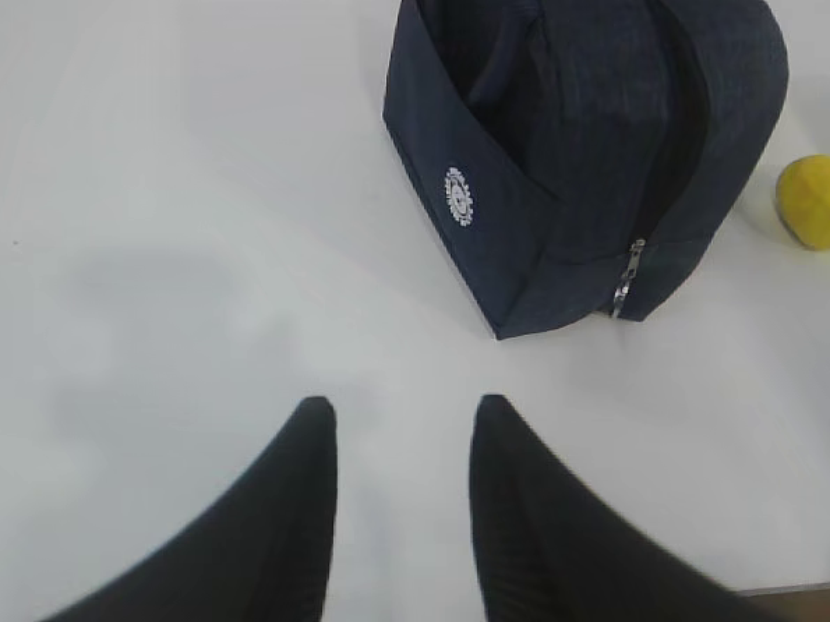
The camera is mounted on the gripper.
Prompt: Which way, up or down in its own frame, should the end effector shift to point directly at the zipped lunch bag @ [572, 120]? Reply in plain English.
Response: In the gripper frame, the vertical direction toward the zipped lunch bag @ [572, 120] is up.

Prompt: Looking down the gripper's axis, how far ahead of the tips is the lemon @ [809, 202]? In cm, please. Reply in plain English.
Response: Still 29.6 centimetres.

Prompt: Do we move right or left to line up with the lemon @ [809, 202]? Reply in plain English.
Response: It's right for the lemon @ [809, 202].

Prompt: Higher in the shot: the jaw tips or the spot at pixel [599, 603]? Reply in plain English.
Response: The jaw tips are higher in the shot.

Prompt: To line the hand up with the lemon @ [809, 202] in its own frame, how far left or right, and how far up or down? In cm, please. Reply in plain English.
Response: The sideways and vertical offset from the gripper's axis to the lemon @ [809, 202] is 24.2 centimetres to the right and 3.4 centimetres down.

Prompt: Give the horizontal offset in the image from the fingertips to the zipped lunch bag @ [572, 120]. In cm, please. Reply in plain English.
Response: 6.4 centimetres to the right to line up with the zipped lunch bag @ [572, 120].

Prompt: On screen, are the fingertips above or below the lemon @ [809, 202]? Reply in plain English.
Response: In the picture, the fingertips are below the lemon @ [809, 202].

